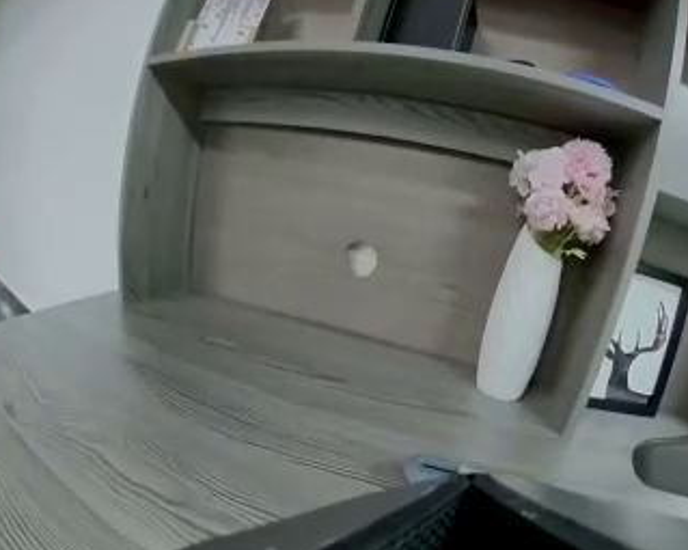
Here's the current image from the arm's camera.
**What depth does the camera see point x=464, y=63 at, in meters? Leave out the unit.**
0.253

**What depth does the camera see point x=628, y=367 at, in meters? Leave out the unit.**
0.293

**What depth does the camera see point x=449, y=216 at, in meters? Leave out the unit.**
0.406

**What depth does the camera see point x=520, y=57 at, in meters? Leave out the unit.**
0.341

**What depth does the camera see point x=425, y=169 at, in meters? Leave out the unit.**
0.411

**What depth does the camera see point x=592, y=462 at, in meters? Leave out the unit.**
0.212

